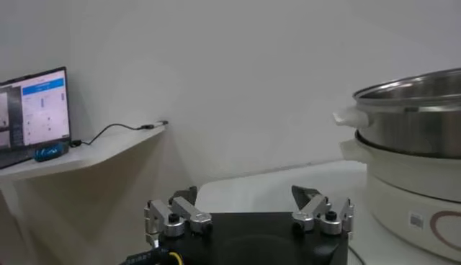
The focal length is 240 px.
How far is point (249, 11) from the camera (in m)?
0.658
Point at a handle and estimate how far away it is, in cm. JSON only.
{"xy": [349, 117], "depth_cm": 37.1}
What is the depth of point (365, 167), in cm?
61.6
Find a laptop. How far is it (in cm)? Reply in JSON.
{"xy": [34, 102], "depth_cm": 75.8}
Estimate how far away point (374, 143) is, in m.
0.352
